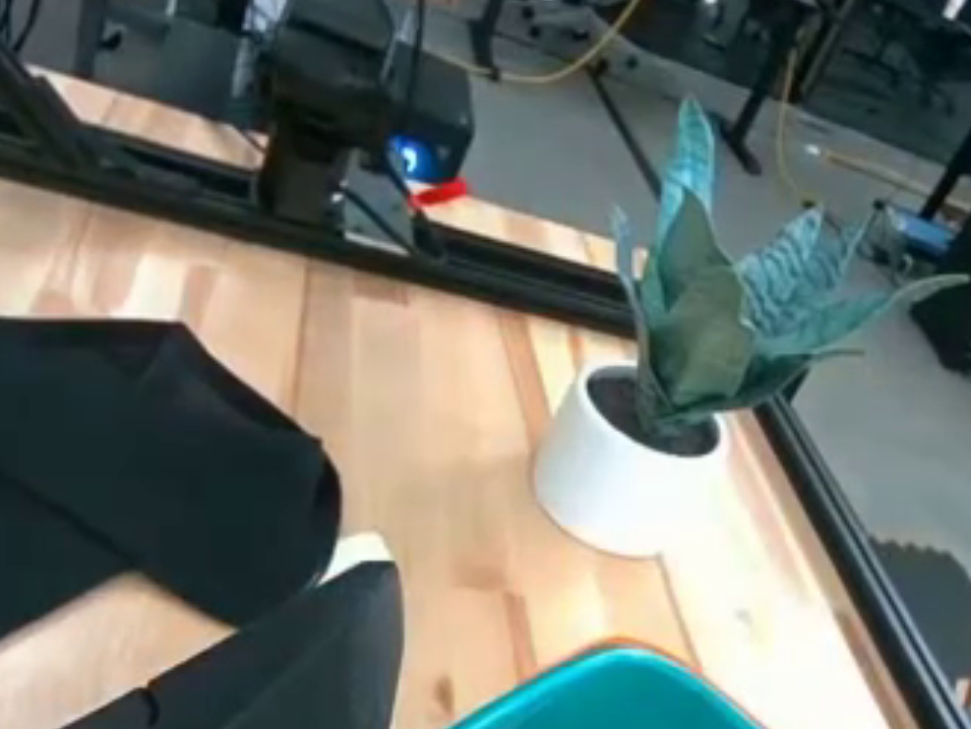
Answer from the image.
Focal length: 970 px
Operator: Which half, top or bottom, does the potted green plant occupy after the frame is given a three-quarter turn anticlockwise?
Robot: bottom
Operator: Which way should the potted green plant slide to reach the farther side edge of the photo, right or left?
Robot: left
